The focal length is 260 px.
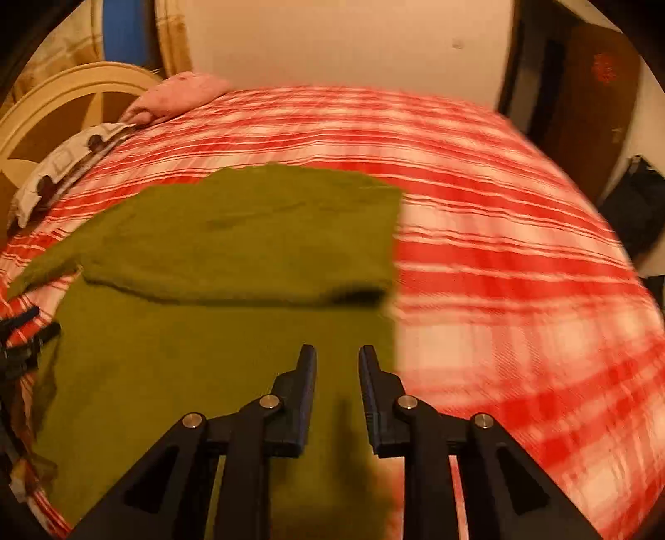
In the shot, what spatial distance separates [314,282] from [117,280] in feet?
0.77

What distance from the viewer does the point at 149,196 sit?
323 millimetres

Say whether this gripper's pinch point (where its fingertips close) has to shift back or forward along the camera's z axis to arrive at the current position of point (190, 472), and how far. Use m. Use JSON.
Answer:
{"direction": "back", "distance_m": 0.083}

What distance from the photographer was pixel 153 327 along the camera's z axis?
185 mm

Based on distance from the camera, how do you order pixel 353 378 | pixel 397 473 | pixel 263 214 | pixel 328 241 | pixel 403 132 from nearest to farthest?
pixel 397 473, pixel 353 378, pixel 328 241, pixel 263 214, pixel 403 132

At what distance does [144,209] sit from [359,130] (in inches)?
16.95

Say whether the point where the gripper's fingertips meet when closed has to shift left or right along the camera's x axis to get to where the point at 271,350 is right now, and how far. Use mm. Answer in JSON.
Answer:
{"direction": "left", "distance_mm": 47}

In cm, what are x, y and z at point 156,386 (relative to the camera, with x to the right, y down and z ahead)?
(-14.0, 7.9, 15.2)

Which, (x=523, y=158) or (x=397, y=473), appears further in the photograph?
(x=523, y=158)

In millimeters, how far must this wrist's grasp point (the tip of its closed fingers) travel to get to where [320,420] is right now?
52

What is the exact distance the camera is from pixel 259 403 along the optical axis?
0.256ft

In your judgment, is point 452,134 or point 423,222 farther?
point 452,134

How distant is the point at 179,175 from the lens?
0.37 metres

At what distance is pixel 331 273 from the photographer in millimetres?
210

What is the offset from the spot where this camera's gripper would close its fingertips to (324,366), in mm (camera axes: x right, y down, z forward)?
(-8, 19, 40)

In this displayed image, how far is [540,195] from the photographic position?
0.35 meters

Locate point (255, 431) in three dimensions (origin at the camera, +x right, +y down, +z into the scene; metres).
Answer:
(-0.024, 0.044, 0.065)

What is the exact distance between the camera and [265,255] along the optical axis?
0.23 metres

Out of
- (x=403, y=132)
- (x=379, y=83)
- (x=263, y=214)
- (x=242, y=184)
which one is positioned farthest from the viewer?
(x=379, y=83)

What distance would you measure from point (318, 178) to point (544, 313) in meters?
0.31

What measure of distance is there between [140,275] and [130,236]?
96 millimetres

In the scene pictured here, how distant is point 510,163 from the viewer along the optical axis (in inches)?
17.09

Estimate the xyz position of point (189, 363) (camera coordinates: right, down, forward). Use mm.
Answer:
(-112, 60, 167)

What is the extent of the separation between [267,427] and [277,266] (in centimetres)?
16.5

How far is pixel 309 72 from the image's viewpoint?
4.611ft

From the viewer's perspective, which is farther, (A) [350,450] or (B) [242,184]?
(B) [242,184]

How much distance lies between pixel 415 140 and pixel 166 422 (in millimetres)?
567
